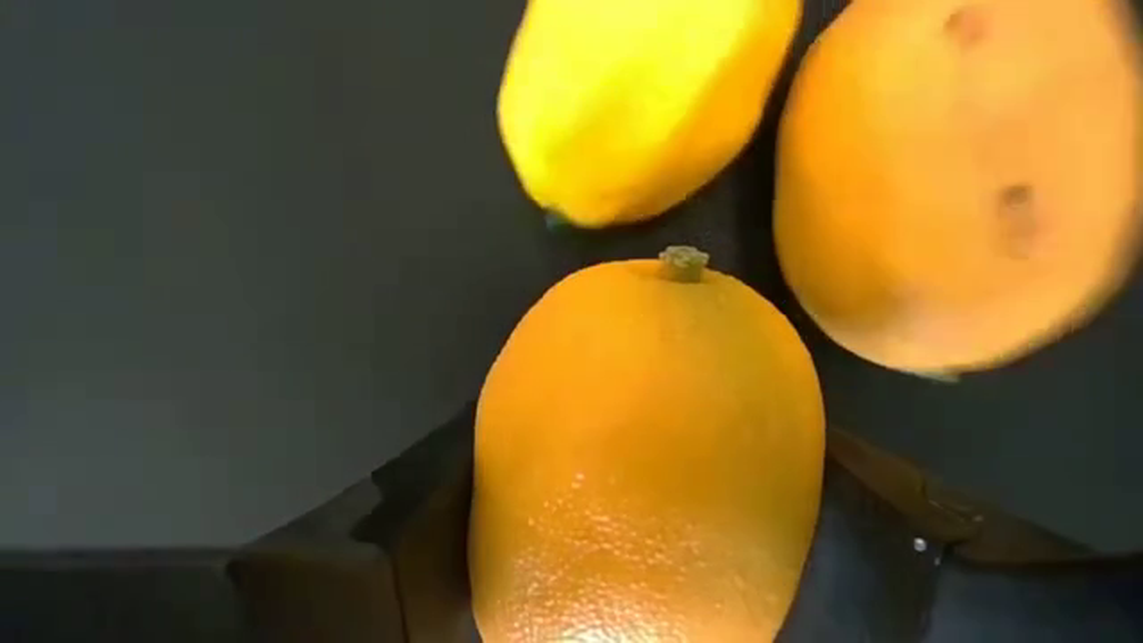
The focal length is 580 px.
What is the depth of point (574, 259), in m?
0.144
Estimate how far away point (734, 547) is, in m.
0.073
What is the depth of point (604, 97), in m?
0.094
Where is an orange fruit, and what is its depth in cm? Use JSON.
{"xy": [652, 417], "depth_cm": 7.1}
